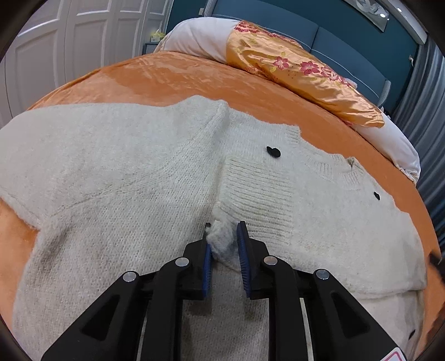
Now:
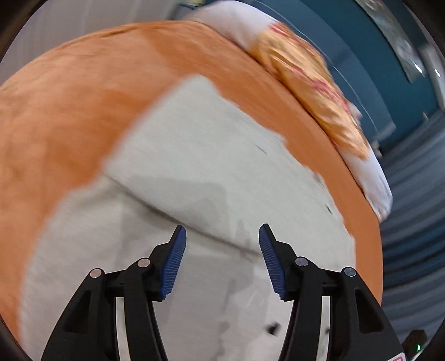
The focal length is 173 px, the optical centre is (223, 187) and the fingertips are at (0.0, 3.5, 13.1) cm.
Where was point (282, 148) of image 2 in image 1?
[300, 142]
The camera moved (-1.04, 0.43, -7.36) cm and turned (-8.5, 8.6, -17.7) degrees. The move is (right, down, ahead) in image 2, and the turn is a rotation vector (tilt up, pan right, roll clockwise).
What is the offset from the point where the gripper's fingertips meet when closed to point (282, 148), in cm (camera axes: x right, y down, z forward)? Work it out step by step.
Same point in image 1: (300, 142)
Lens distortion: small
Corrected for the turn = (300, 142) rotated by (8.5, -8.6, 17.7) degrees = (287, 139)
Parallax in y = 139 - 148 = -9 px, too small to triangulate
Depth ≈ 31.4 cm
Right of the camera ≈ 11.4 cm
Down from the camera ≈ -7.5 cm
From the fingertips = (right, down, depth) - fingertips = (11.4, -7.5, 31.4) - (0.0, 3.5, 13.1) = (11.4, -11.0, 18.3) cm
Between the fingers? no
